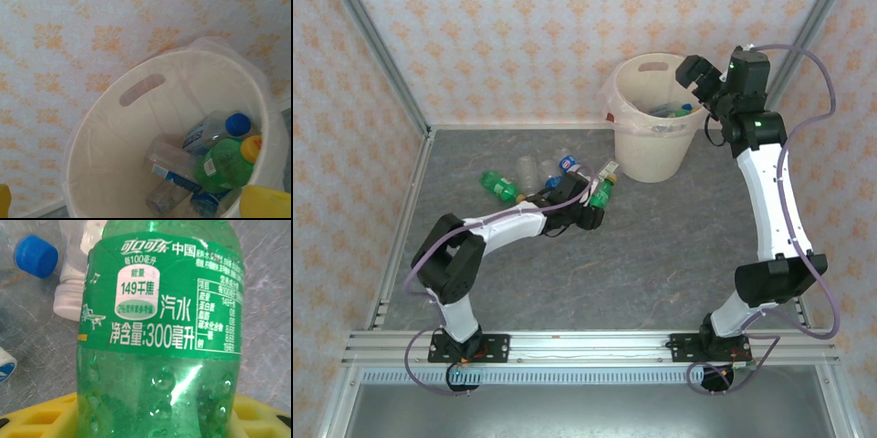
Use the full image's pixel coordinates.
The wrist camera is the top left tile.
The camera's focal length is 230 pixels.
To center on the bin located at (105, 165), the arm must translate left.
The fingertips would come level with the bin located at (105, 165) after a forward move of 23.8 centimetres.
